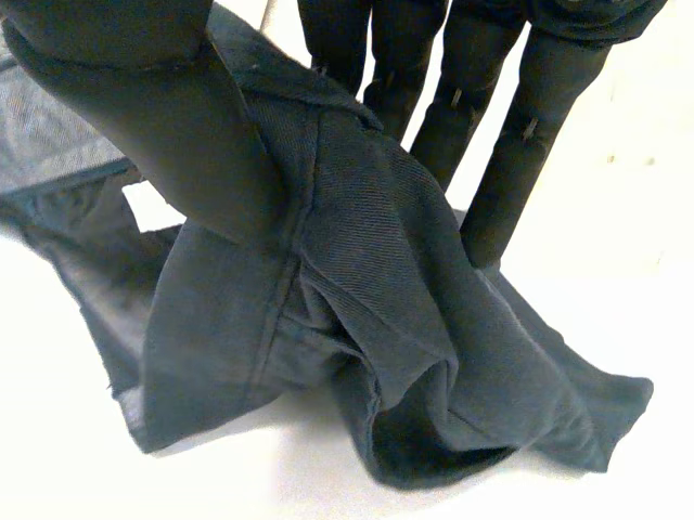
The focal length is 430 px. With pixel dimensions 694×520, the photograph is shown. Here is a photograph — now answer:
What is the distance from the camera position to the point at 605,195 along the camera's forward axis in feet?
1.73

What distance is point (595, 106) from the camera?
518 millimetres

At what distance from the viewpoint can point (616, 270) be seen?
53.1cm

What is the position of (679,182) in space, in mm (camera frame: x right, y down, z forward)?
(381, -84, 480)

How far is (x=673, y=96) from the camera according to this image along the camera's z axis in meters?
0.47

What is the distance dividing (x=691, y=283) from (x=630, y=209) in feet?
0.35

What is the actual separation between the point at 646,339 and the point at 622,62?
33.1cm

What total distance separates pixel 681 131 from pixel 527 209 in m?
0.18

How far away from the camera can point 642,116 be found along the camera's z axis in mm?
491

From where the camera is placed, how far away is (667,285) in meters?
0.50

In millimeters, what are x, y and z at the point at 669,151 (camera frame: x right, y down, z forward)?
(371, -120, 481)

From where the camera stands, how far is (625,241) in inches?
20.49

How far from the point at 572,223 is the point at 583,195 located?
3.8 centimetres

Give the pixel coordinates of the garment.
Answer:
(380, 293)

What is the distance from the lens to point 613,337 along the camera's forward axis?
0.52 meters
